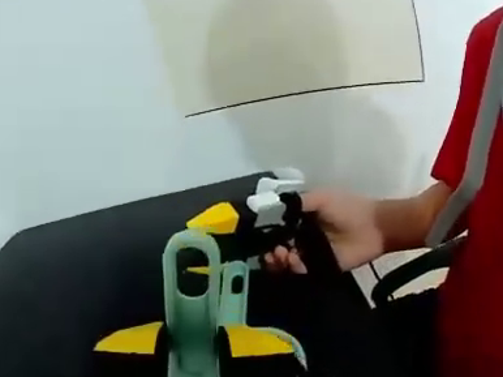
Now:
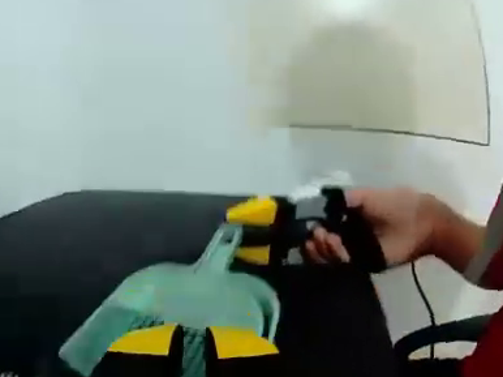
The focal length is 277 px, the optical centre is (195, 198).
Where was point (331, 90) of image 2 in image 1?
[257, 62]
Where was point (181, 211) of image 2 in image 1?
[139, 232]
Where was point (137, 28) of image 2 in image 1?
[29, 43]
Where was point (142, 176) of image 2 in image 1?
[82, 198]
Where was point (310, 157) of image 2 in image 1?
[248, 134]
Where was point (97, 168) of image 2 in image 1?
[33, 203]
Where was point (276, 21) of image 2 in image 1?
out of view
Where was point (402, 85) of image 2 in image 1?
[330, 41]
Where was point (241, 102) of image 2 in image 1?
[163, 96]
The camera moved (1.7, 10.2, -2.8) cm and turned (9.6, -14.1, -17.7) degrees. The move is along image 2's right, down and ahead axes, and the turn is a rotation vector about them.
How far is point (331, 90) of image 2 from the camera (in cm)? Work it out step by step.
Match in image 1: (257, 62)
Lens distortion: too large to triangulate
Depth by eye ≈ 47.9 cm
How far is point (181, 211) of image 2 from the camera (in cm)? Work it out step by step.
Match in image 1: (139, 232)
Lens distortion: small
Corrected for the turn = (139, 232) rotated by (-9.6, 14.1, 17.7) degrees = (191, 270)
Disparity in y = 270 - 211 = 59 px
Pixels from centre = 270 - 198 = 72 px
Depth = (focal length · move down - pixels from centre · move ahead) / disparity = (277 · 10.2 - 72 · (-2.8)) / 59 = (2825.4 - (-201.6)) / 59 = 3027 / 59 = 51.3 cm
